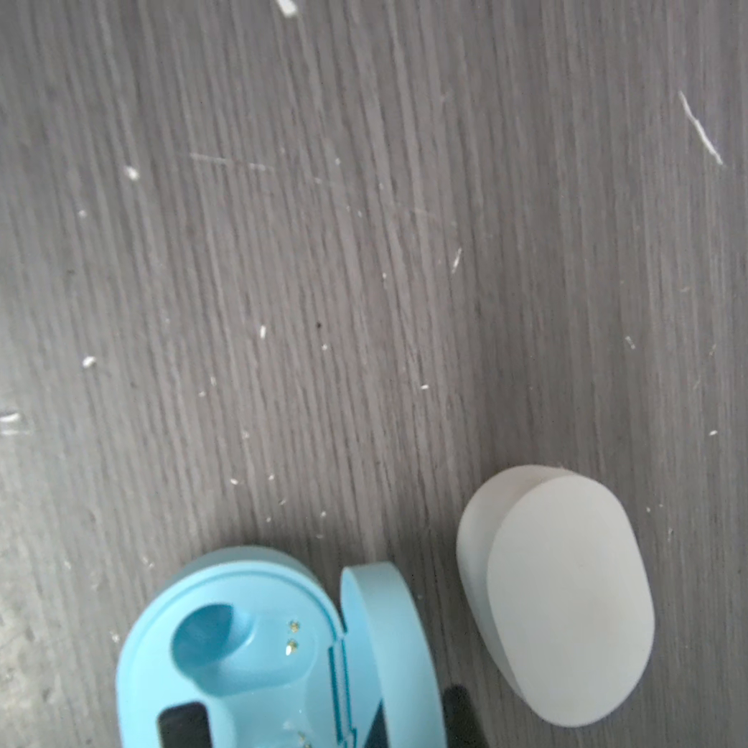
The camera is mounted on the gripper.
What's the image-vertical offset of the light blue charging case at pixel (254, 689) from the gripper's line in the wrist camera, in m?
Answer: Up: 0.005 metres.
Is the light blue charging case right of the gripper or left of it?
Answer: Left.
